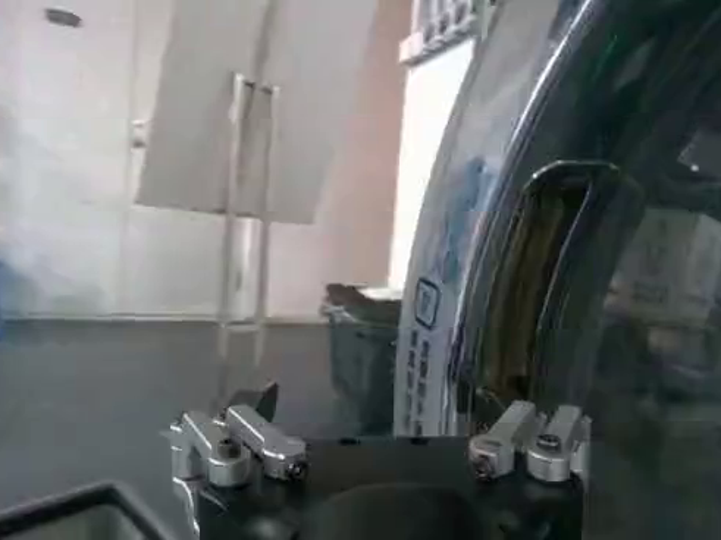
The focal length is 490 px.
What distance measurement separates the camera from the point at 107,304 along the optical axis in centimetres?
193.8

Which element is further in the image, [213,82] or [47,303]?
[47,303]

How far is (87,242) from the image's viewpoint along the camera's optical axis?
75.31 inches

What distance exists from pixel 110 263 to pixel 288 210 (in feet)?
3.875

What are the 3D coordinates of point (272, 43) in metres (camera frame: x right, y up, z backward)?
(-0.184, 0.473, -1.018)

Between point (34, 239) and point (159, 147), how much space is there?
49.42 inches

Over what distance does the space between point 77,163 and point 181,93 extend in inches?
48.96

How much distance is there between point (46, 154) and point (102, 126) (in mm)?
235

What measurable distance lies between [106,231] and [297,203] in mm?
1193

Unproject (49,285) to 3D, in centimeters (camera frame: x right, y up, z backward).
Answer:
(-121.2, -6.0, -185.7)

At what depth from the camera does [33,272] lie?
1836mm

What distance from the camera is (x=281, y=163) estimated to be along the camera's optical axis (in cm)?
108.8

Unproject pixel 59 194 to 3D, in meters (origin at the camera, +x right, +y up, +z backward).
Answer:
(-1.183, 0.296, -1.882)

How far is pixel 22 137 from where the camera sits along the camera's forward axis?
1.847 m

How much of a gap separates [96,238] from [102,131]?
1.421 feet

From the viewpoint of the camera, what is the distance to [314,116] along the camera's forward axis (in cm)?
110.6

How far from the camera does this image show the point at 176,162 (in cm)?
96.5

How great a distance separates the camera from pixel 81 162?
1.913m

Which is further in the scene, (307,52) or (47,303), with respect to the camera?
(47,303)

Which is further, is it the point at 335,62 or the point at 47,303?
the point at 47,303

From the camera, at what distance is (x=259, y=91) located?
1022 mm
